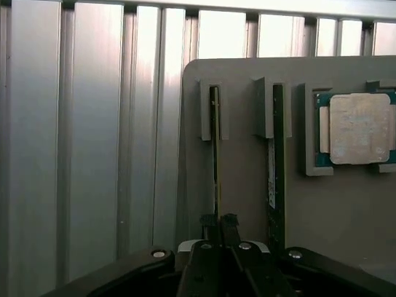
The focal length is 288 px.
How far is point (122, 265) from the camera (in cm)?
9.0
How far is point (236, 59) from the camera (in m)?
0.184
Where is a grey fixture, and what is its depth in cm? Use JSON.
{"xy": [345, 218], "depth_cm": 19.1}
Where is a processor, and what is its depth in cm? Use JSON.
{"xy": [359, 129], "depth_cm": 17.5}
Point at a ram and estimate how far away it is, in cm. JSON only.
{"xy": [215, 145], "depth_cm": 16.1}
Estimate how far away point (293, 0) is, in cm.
19.1
